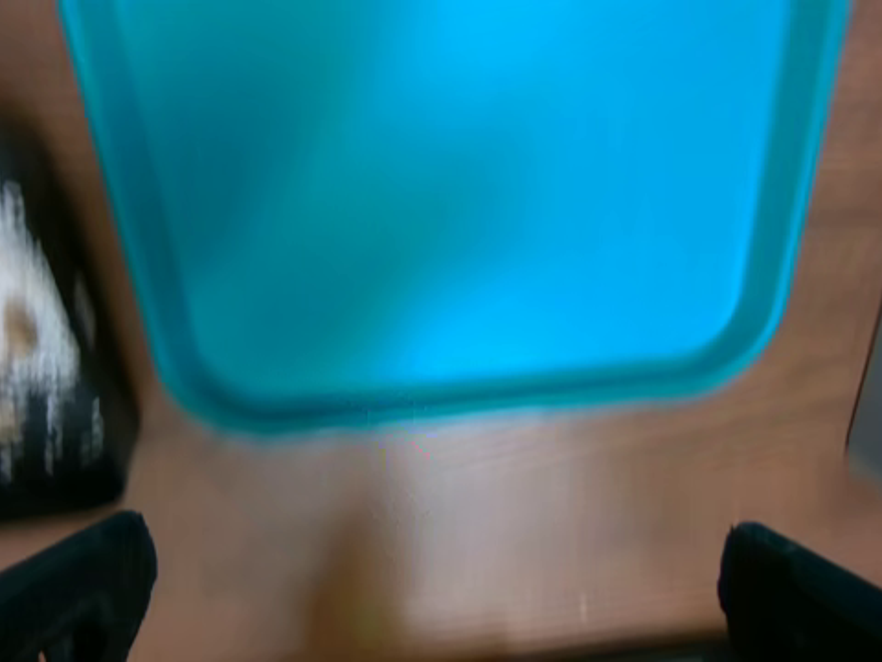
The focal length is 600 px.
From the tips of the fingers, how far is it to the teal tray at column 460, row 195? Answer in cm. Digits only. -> 19.6
